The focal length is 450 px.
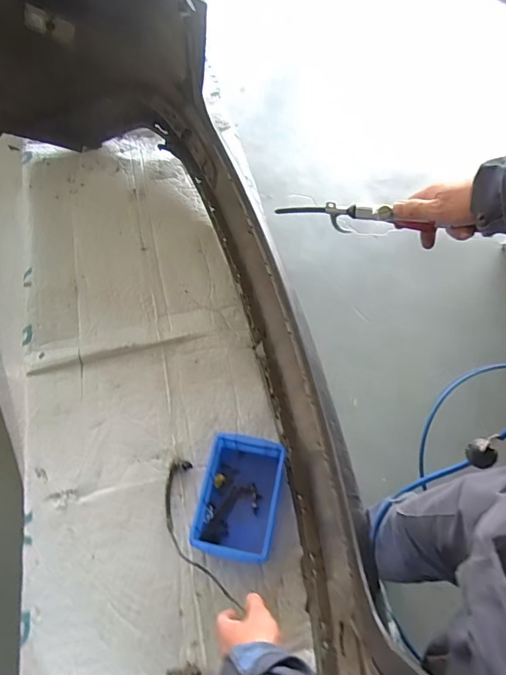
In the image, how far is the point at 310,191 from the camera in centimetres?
218.5

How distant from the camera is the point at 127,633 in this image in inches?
28.97

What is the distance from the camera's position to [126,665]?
71.2cm

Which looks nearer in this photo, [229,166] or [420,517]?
[420,517]

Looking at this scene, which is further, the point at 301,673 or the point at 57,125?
the point at 57,125

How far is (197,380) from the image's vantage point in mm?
965

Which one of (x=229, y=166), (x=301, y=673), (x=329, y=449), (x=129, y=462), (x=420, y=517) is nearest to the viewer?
(x=301, y=673)

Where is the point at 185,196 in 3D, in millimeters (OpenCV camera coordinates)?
(-191, -401, 1271)

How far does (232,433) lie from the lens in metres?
0.885

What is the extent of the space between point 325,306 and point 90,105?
40.07 inches

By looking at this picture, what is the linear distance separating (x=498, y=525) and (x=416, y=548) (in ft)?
1.329

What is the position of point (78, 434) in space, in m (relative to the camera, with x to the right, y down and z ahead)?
(-0.354, 0.197, 0.904)

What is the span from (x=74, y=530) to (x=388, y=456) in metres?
0.950

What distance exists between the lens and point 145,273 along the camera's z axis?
112.1 cm

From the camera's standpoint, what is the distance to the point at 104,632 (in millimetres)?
737

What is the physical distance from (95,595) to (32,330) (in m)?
0.583

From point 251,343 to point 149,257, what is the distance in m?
0.374

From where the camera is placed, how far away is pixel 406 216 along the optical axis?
1.822 feet

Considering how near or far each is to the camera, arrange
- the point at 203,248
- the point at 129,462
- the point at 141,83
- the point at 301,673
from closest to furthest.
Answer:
the point at 301,673 → the point at 129,462 → the point at 203,248 → the point at 141,83

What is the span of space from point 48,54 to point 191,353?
3.249 feet

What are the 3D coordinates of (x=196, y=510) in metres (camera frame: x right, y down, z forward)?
(-0.102, 0.313, 0.808)

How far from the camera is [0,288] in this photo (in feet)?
4.592

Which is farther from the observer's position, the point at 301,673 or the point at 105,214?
the point at 105,214
